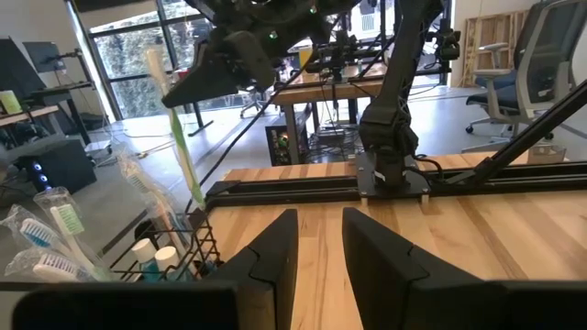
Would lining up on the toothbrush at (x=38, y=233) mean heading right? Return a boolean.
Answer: False
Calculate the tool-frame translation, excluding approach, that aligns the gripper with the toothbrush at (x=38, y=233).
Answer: The gripper should go 23.4cm to the left and 8.5cm down.
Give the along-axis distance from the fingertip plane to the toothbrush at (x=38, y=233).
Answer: Estimated 12.2cm.
